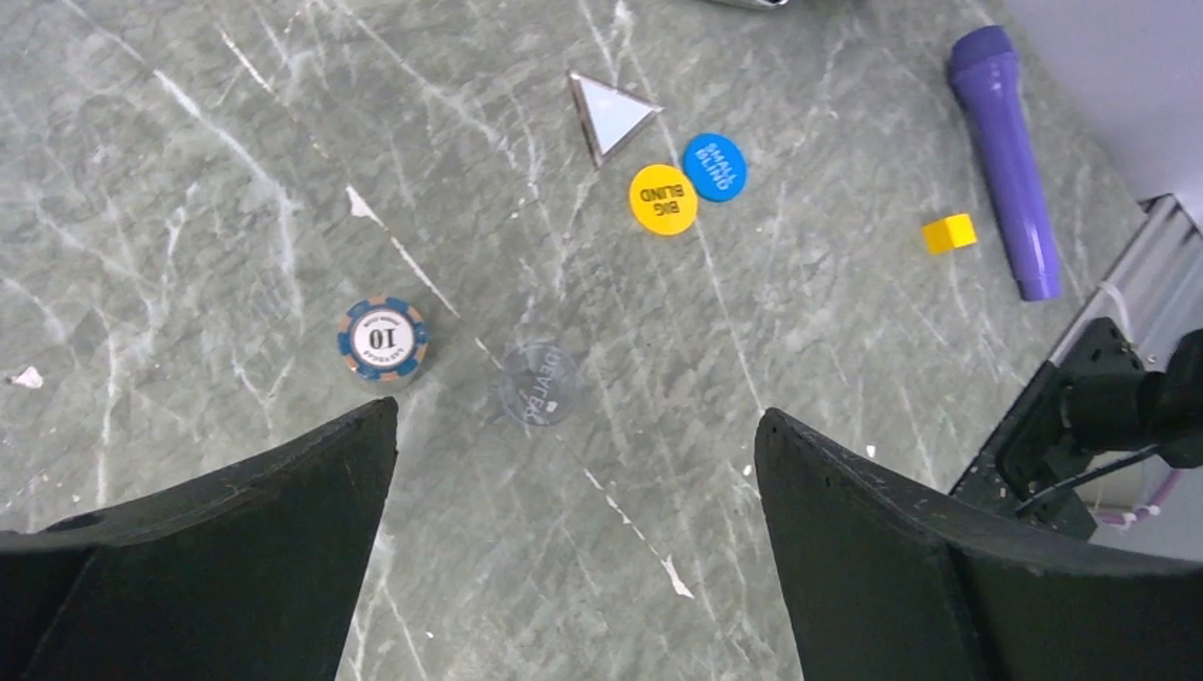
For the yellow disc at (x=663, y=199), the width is 5.1 cm.
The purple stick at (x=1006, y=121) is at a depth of 50.5 cm.
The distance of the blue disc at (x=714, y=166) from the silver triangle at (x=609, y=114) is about 8.4 cm.
